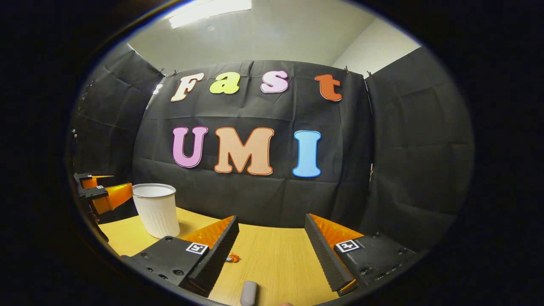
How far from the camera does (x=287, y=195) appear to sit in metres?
0.748

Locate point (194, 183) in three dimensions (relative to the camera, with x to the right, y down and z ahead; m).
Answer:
(-0.514, 0.204, 0.774)

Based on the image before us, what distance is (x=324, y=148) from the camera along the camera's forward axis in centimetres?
76.9

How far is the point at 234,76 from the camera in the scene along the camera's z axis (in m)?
0.846

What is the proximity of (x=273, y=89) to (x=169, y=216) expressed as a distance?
1.007 metres

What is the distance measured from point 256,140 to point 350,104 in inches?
27.08

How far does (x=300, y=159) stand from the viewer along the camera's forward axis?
768 mm

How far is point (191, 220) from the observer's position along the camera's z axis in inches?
25.44

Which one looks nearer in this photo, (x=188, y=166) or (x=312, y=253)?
(x=312, y=253)

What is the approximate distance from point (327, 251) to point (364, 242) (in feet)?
0.093

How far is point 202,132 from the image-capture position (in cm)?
80.4

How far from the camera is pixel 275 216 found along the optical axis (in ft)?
2.429

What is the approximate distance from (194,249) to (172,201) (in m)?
0.577

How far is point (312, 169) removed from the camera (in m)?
0.759

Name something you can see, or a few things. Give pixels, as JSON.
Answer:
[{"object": "small orange scrap", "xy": [233, 258]}]

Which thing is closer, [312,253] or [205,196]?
[312,253]

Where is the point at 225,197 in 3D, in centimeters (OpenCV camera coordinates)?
(-28.9, 28.2, 76.1)
